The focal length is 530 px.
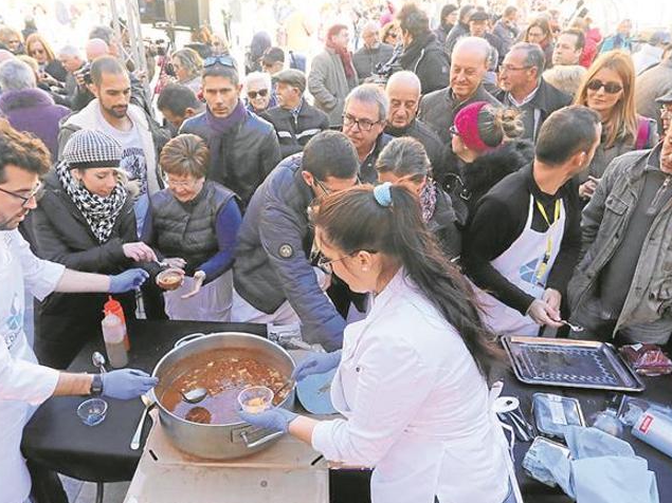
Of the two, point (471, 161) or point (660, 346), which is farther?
point (471, 161)

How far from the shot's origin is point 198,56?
5.34m

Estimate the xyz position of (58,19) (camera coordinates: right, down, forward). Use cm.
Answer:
(-821, -688, 1507)

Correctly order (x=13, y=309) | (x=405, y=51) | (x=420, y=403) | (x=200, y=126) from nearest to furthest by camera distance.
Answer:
(x=420, y=403) < (x=13, y=309) < (x=200, y=126) < (x=405, y=51)

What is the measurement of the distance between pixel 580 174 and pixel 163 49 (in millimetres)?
8160

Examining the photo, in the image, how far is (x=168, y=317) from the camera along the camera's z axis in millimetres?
3252

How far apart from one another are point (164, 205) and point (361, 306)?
4.07ft

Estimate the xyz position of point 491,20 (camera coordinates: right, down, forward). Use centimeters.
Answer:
(255, -381, 888)

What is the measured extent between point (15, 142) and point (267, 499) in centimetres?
142

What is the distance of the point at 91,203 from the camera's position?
248cm

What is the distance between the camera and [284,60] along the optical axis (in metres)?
5.74

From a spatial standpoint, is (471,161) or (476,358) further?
(471,161)

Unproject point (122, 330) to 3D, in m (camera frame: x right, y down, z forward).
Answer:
(-0.89, 0.33, 2.14)

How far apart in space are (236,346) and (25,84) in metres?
3.31

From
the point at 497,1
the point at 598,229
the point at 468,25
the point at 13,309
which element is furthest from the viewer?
the point at 497,1

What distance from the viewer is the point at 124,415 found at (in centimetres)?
195

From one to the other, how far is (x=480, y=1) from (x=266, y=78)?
39.8 feet

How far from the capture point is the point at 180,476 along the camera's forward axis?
5.44ft

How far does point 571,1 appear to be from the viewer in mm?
13613

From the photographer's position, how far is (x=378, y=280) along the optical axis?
1.55 metres

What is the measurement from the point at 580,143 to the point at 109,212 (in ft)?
7.24

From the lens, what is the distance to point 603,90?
3397mm

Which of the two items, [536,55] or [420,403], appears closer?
[420,403]
